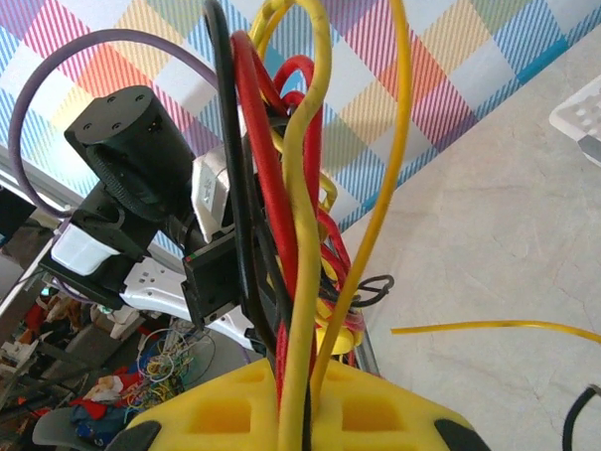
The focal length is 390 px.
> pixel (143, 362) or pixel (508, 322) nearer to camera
The nearer one is pixel (508, 322).
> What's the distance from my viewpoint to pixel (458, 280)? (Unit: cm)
Roughly 50.1 centimetres from the viewpoint.
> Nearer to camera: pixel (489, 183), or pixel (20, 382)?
Pixel (489, 183) is in front.
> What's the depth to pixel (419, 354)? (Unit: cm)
I'd estimate 47.7 centimetres.
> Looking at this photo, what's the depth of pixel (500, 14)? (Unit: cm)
The depth is 63.0 centimetres.
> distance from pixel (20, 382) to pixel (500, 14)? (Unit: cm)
Approximately 396.7 centimetres.
